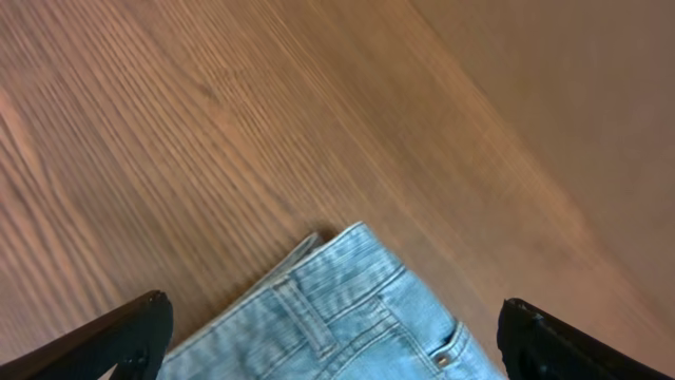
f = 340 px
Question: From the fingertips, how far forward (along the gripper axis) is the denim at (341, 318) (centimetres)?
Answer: Estimated 7.8 cm.

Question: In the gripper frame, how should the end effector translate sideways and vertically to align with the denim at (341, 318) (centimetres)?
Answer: It's 0.2 cm right and 8.4 cm down in the gripper's frame.

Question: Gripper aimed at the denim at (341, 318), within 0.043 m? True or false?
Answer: false

